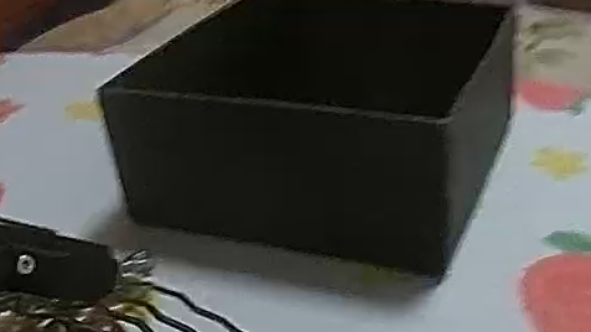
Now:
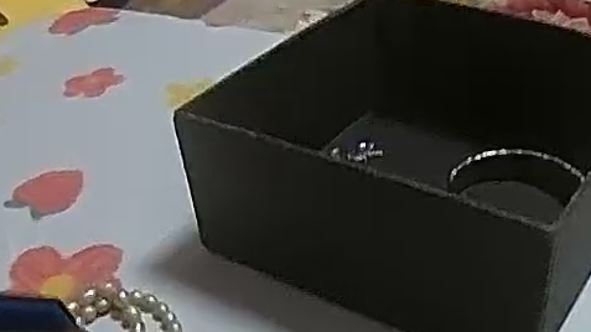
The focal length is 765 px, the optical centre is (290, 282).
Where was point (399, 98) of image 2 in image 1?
[283, 84]
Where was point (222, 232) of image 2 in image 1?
[149, 196]
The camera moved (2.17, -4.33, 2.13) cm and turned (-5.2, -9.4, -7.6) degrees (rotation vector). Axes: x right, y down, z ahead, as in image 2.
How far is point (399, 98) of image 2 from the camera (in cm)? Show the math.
Same point in image 1: (283, 84)
Lens distortion: small
Corrected for the turn = (283, 84) rotated by (5.2, 9.4, 7.6) degrees = (443, 14)
Disparity in y = 14 - 98 = -84 px
Pixels from centre = 14 - 282 = -268 px
Depth = (focal length * move down - pixels from centre * move ahead) / disparity = (765 * (-4.33) - (-268) * 2.13) / (-84) = (-3312.45 - (-570.84)) / (-84) = -2741.61 / (-84) = 32.6 cm
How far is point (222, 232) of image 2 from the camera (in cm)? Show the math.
Same point in image 1: (149, 196)
Lens distortion: small
Corrected for the turn = (149, 196) rotated by (5.2, 9.4, 7.6) degrees = (292, 117)
Disparity in y = 117 - 232 = -115 px
Pixels from centre = 117 - 282 = -165 px
Depth = (focal length * move down - pixels from centre * move ahead) / disparity = (765 * (-4.33) - (-165) * 2.13) / (-115) = (-3312.45 - (-351.45)) / (-115) = -2961 / (-115) = 25.7 cm
